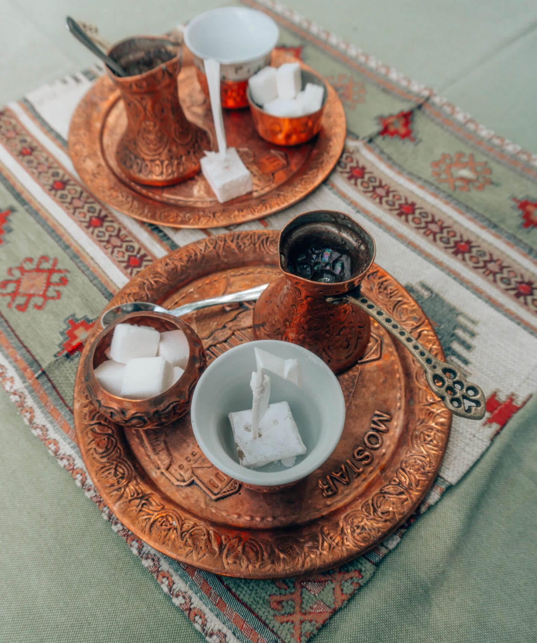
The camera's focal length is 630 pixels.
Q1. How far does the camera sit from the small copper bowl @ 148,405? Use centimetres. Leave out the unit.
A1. 30.2

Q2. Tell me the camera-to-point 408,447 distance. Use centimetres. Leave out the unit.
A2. 32.5

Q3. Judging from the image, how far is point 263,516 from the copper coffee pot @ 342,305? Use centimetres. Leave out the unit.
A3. 10.9

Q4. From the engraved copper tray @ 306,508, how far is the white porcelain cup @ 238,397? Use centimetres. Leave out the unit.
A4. 6.4

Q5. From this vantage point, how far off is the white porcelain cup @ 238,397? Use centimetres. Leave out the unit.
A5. 30.7

